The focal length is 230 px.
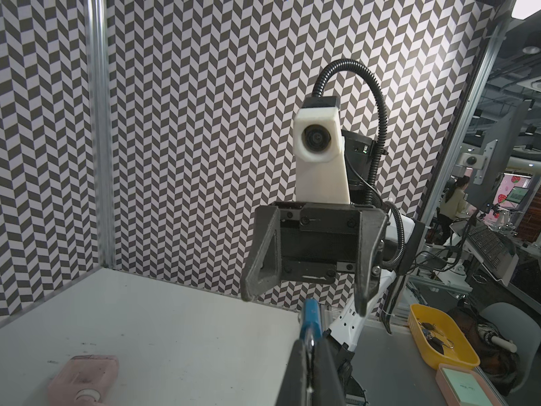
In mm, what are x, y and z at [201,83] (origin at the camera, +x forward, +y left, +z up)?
(705, 182, 308)

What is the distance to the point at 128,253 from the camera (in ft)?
2.874

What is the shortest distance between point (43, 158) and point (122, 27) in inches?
14.57

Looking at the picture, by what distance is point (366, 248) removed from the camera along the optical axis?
0.139m

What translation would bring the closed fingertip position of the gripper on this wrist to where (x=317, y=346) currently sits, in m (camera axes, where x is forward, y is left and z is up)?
(-0.006, -0.004, 0.007)

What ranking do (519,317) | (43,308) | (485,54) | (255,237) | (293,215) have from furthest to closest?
(519,317) > (43,308) > (485,54) > (293,215) > (255,237)

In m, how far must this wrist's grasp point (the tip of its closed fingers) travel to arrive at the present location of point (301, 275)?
0.107

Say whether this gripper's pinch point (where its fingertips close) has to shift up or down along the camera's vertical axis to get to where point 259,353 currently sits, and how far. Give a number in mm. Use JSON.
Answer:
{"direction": "down", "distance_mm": 315}

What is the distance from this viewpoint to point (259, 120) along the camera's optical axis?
70.0 centimetres

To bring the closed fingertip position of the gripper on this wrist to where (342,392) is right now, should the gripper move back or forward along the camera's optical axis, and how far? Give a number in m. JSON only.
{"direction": "back", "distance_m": 0.030}

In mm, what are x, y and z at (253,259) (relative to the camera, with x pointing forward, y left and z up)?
(150, 9, -36)

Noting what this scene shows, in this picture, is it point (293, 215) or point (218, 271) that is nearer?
point (293, 215)

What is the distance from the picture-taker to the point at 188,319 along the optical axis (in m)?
0.662

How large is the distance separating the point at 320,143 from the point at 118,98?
2.554 ft

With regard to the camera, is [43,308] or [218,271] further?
[218,271]

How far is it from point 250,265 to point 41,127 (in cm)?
73.0

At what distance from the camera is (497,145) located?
1.654 ft

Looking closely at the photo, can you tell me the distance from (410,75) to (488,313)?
105.7 centimetres

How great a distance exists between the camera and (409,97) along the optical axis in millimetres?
607

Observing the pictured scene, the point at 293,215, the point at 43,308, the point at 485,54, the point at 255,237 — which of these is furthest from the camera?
the point at 43,308

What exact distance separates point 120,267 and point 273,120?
0.735 meters

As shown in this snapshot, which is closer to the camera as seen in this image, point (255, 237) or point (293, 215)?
point (255, 237)

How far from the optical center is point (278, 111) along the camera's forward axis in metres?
0.685

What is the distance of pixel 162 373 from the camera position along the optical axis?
1.683ft

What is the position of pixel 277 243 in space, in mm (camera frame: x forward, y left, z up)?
(185, -8, -32)

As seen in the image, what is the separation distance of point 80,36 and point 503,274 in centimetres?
121.6

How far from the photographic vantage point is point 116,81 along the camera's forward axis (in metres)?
0.743
